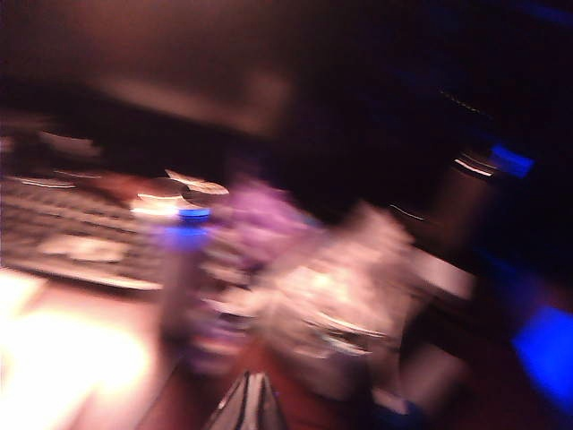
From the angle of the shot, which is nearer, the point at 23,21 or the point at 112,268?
the point at 112,268

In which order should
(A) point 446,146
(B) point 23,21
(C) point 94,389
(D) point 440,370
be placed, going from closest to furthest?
(C) point 94,389 < (D) point 440,370 < (B) point 23,21 < (A) point 446,146

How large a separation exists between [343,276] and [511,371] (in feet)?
0.938

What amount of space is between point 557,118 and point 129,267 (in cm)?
93.9

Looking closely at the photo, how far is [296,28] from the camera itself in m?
0.636

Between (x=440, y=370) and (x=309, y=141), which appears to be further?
(x=309, y=141)

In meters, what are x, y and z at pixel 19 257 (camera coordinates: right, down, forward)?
(-0.359, 0.054, 0.534)

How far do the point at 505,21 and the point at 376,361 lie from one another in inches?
27.87

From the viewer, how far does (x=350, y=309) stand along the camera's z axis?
0.512 meters

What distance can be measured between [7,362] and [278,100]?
0.524m

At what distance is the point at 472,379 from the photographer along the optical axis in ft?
1.841

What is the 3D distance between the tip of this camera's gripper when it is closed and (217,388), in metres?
0.413

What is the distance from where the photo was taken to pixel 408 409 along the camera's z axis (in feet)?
1.641

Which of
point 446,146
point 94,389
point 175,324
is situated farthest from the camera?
point 446,146

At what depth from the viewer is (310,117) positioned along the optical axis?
3.146ft

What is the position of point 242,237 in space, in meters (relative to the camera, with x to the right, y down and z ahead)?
(-0.081, 0.034, 0.631)

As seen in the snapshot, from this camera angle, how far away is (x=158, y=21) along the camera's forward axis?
24.62 inches

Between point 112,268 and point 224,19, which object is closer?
point 112,268

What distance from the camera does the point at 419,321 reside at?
0.630 m

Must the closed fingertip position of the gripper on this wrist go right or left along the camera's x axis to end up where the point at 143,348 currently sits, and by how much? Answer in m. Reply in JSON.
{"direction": "left", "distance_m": 0.170}

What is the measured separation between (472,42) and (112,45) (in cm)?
68.2

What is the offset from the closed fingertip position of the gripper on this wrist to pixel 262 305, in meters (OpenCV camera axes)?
(-0.029, 0.072, 0.403)

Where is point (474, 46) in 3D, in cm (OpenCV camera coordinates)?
(36.9, -34.9, 83.8)

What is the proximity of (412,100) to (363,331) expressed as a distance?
614mm

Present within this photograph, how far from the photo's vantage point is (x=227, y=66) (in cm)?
66.6

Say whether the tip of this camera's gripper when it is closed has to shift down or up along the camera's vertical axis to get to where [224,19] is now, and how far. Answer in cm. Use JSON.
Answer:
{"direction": "up", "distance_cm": 33.8}

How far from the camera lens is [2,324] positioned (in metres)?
0.464
